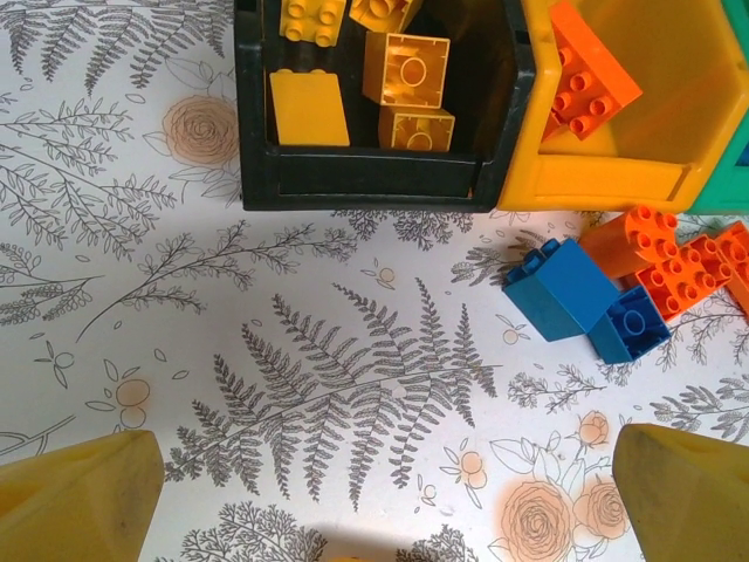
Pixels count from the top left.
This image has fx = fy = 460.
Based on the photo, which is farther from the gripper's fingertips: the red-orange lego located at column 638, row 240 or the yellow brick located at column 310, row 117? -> The red-orange lego
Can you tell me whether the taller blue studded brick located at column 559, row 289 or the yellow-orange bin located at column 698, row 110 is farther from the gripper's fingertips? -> The yellow-orange bin
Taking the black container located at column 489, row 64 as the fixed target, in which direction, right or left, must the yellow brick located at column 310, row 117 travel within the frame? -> Right
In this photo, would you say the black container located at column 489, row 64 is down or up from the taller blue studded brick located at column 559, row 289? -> Up
